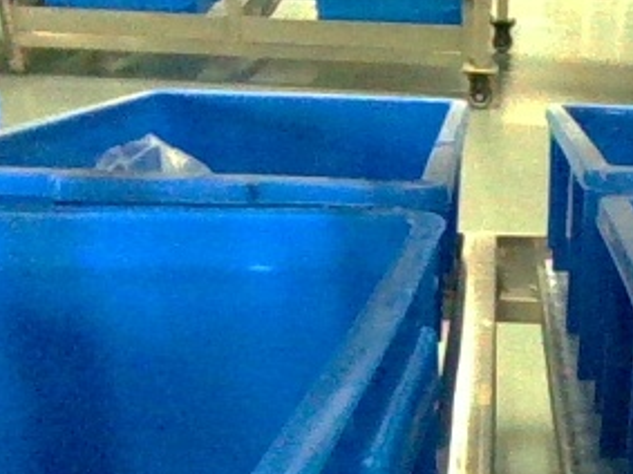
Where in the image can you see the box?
(50, 392)

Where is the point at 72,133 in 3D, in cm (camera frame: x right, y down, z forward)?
(-20.7, -8.7, 85.3)

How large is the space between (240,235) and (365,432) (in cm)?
22.0

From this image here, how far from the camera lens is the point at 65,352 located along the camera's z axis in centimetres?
49.9

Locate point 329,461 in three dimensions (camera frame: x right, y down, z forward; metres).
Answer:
(0.003, 0.056, 0.220)

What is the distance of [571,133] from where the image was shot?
0.727 meters

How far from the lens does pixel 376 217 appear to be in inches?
17.27

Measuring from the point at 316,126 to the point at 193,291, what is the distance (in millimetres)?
578

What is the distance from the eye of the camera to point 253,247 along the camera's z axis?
1.505 ft

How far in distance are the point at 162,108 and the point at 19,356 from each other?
1.863 ft

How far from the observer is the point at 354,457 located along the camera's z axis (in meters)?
0.243

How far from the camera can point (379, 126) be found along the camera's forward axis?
1015 mm

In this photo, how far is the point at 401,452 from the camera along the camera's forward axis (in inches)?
11.00

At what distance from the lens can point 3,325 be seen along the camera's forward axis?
0.504 metres
